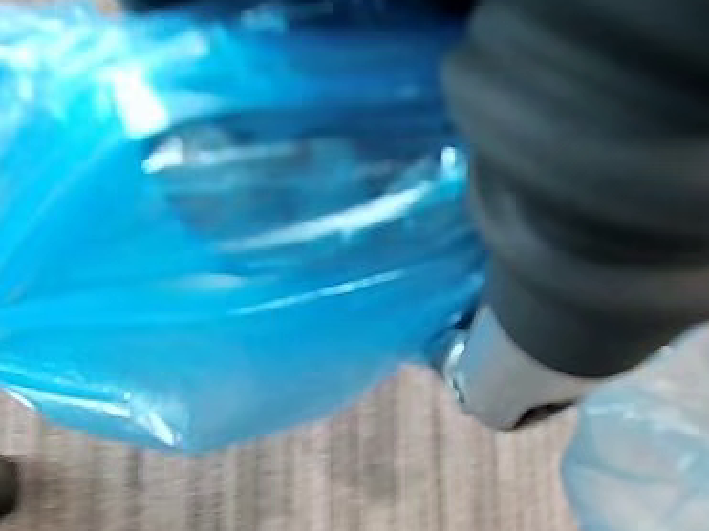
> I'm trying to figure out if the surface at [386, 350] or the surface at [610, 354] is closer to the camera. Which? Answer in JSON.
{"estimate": "surface at [610, 354]"}
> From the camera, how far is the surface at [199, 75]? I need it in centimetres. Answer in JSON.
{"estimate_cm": 8.9}
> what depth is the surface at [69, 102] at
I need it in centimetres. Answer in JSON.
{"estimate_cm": 10.1}
